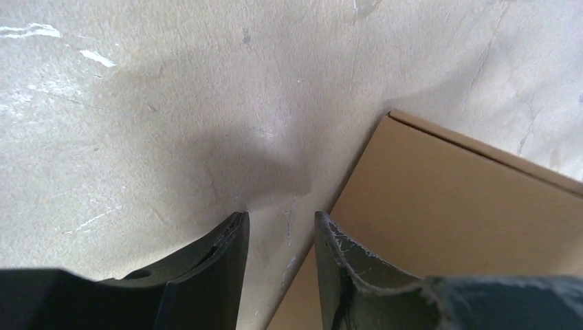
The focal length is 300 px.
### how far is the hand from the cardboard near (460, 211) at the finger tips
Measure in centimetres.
8.0

